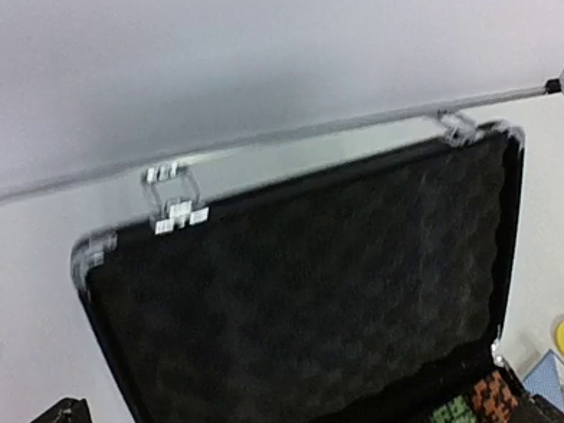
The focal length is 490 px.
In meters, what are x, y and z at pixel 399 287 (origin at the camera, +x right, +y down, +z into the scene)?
(0.081, 0.053, 0.333)

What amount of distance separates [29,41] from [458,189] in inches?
14.42

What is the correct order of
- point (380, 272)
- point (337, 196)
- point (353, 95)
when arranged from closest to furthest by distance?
1. point (337, 196)
2. point (380, 272)
3. point (353, 95)

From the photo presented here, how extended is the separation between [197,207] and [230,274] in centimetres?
5.1

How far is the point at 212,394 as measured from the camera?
0.302 meters

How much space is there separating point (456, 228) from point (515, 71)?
48.5 cm

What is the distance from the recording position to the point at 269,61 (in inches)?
19.46

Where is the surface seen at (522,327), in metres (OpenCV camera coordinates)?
(0.247, 0.123, 0.456)

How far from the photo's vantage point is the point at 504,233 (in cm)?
35.2

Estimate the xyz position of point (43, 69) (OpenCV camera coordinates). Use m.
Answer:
(-0.217, -0.125, 0.395)

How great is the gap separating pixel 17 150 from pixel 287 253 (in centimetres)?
33.5

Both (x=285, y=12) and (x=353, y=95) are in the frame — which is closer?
(x=285, y=12)

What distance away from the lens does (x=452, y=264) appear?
349mm

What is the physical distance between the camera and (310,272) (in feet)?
0.960

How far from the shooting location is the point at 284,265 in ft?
0.927

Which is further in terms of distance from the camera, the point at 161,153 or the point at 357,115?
the point at 357,115

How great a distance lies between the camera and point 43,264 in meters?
0.450

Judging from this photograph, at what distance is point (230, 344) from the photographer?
0.291 meters

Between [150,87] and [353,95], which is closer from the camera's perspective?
[150,87]

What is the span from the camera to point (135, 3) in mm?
382

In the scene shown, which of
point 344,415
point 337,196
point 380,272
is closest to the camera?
point 337,196

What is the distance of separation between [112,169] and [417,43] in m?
0.389

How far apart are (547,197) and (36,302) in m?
0.602
